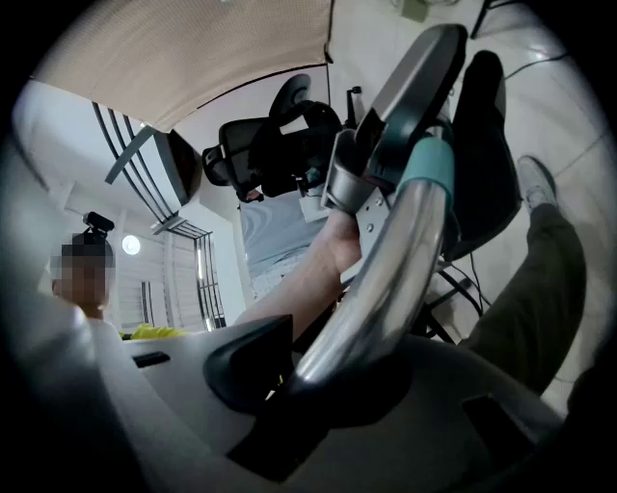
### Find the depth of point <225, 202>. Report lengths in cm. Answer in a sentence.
In this image, the depth of point <225, 202> is roughly 271.1 cm.

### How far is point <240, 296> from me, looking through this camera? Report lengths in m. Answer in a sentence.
Looking through the camera, point <240, 296> is about 2.581 m away.

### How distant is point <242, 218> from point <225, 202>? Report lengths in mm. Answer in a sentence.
As the crow flies, point <225, 202> to point <242, 218> is 953 mm.

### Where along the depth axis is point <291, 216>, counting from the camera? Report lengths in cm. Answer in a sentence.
The range from the camera to point <291, 216> is 206.3 cm.

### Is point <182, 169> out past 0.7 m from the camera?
yes

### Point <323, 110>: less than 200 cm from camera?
yes

